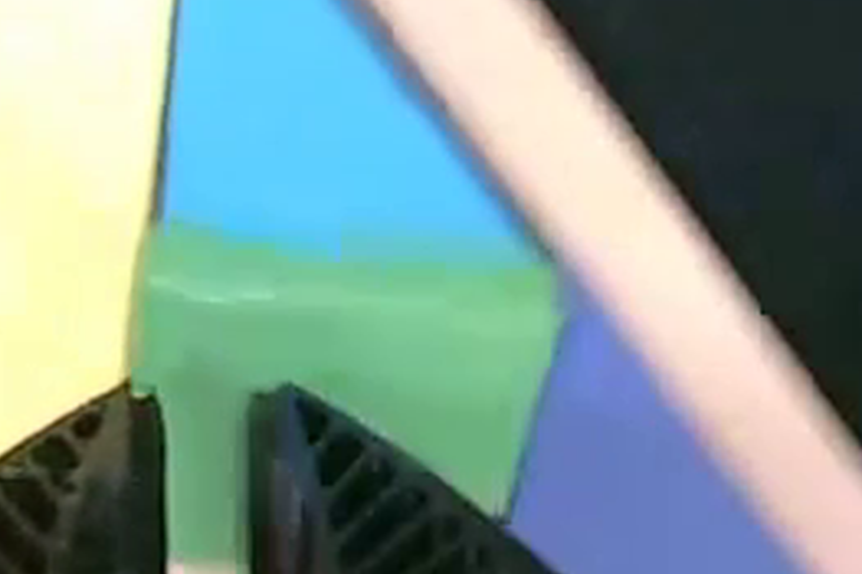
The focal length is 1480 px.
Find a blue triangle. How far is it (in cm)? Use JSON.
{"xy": [306, 145], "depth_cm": 14.2}
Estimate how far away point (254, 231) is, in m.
0.145
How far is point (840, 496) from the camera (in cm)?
15.9
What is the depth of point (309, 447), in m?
0.127
